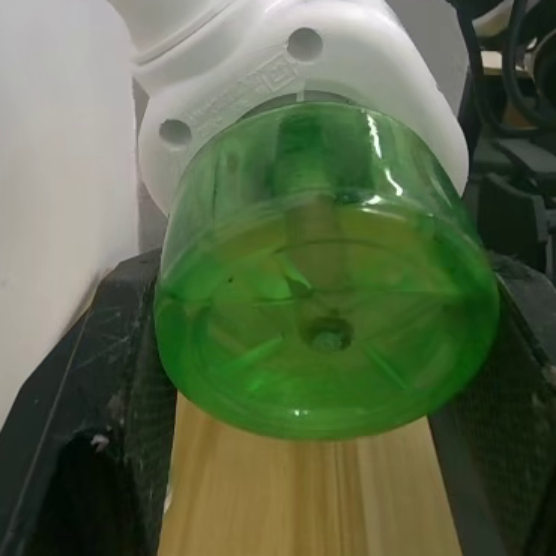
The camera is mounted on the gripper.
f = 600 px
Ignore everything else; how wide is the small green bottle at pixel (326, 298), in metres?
Around 0.04 metres.
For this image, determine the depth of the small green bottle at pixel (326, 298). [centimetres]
Around 7 centimetres.
